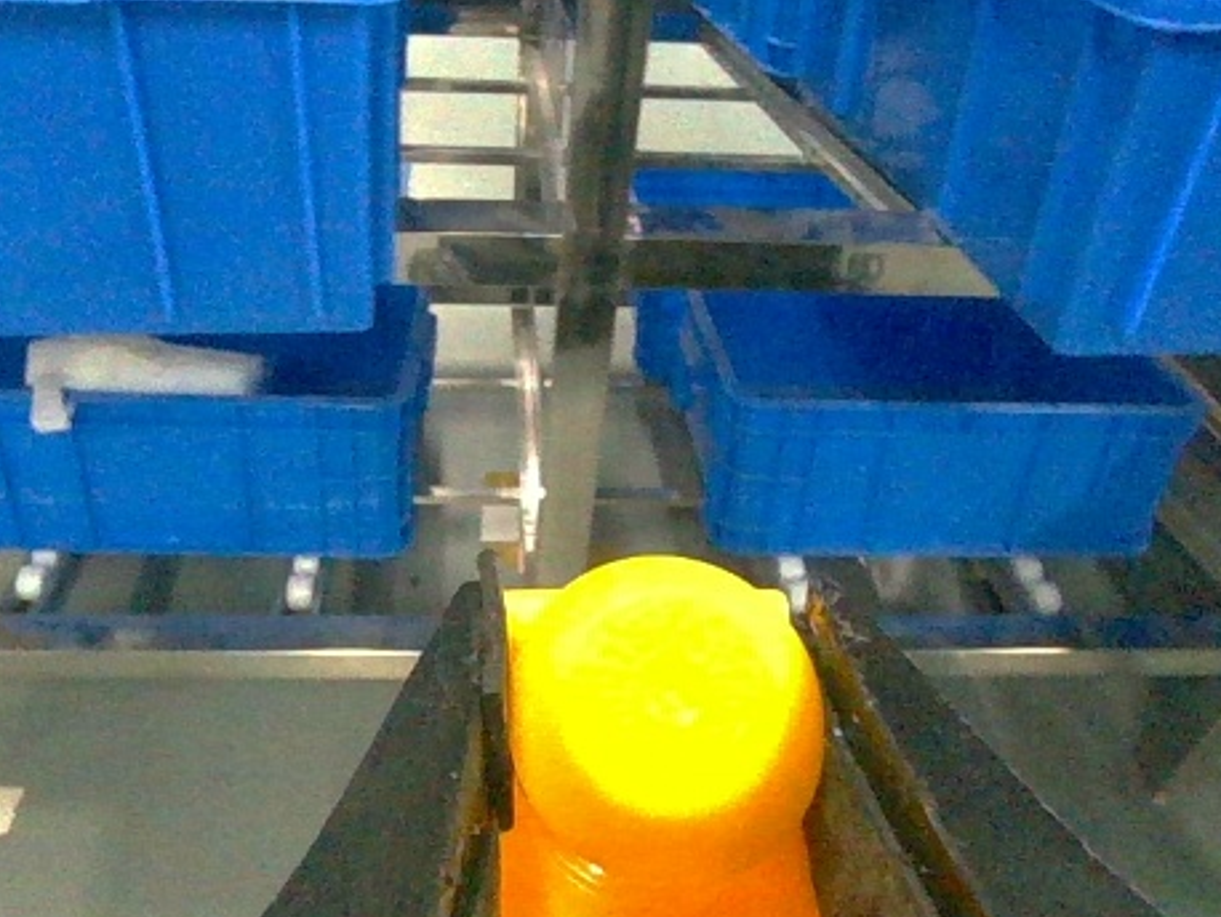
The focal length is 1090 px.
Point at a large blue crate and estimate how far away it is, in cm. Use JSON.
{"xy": [46, 70], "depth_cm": 41.3}
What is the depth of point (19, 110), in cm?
42.3
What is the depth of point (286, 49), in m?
0.42
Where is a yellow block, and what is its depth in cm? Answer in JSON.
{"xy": [659, 745], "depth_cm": 8.3}
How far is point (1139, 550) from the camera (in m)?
0.98
